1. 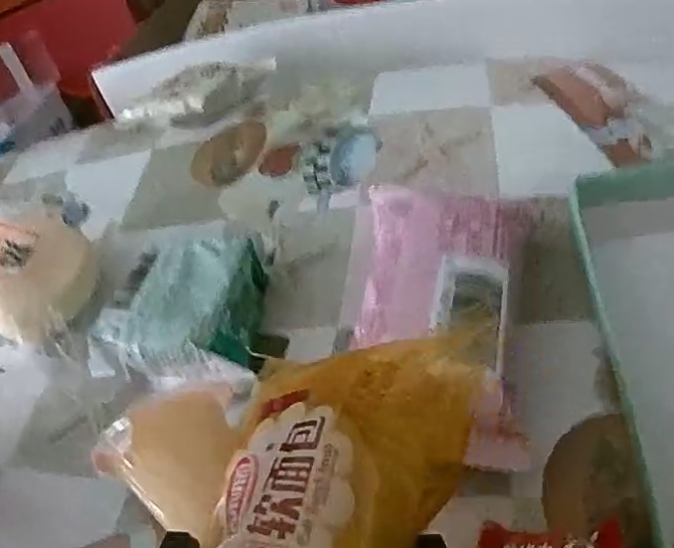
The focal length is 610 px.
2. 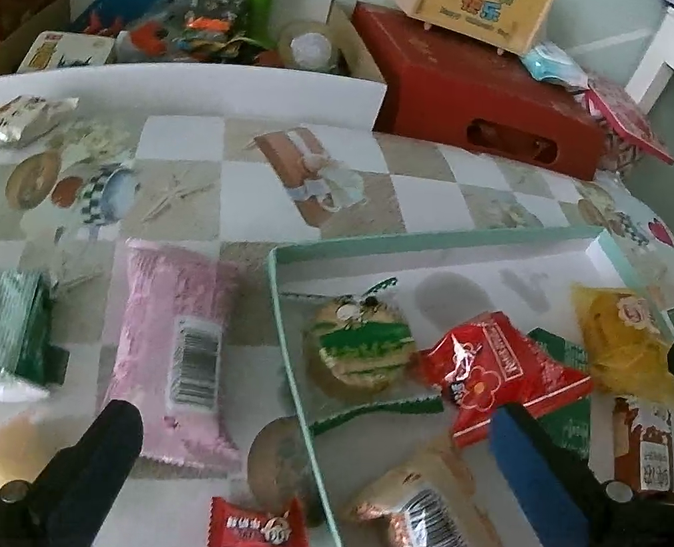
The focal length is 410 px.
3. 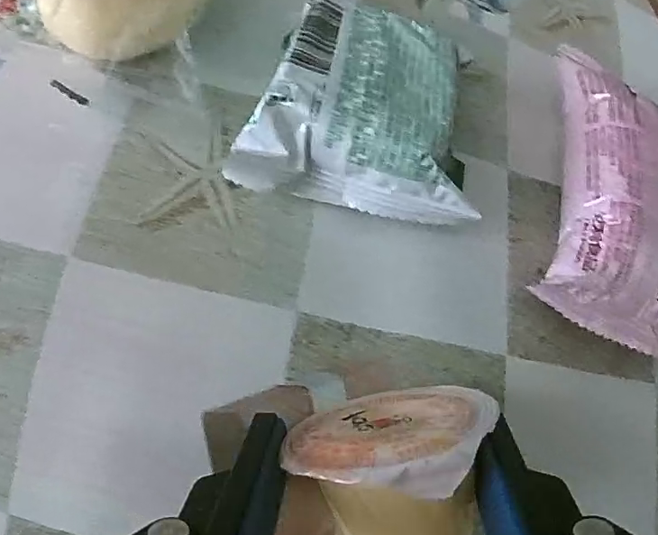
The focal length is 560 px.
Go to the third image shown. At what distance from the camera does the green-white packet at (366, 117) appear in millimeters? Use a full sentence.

The depth of the green-white packet at (366, 117) is 138 millimeters.

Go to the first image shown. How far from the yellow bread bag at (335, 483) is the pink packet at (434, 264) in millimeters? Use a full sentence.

From the pink packet at (434, 264) to the yellow bread bag at (335, 483) it is 95 millimeters.

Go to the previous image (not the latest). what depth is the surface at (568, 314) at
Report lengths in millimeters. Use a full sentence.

The distance between the lens and the surface at (568, 314) is 267 millimeters.

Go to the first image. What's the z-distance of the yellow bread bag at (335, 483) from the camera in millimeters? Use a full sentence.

Relative to the camera, the yellow bread bag at (335, 483) sits at a depth of 99 millimeters.

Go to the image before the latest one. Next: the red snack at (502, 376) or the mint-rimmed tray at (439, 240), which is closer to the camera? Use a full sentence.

Of the red snack at (502, 376) and the mint-rimmed tray at (439, 240), the shallower in depth is the red snack.

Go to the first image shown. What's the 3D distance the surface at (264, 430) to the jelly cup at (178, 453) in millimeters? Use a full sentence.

Between the surface at (264, 430) and the jelly cup at (178, 453), the distance is 49 millimeters.

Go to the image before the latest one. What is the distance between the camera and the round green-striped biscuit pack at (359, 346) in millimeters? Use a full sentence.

The round green-striped biscuit pack at (359, 346) is at a depth of 187 millimeters.

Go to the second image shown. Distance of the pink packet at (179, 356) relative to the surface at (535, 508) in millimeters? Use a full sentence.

The surface at (535, 508) and the pink packet at (179, 356) are 134 millimeters apart.

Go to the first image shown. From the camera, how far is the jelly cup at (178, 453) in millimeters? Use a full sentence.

Measured from the camera, the jelly cup at (178, 453) is 152 millimeters away.

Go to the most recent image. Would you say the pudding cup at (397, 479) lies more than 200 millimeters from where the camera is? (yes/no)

no

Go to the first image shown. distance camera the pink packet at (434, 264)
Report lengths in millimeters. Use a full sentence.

The picture puts the pink packet at (434, 264) at a depth of 181 millimeters.

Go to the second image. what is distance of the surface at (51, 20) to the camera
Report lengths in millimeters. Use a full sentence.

From the lens, the surface at (51, 20) is about 380 millimeters away.

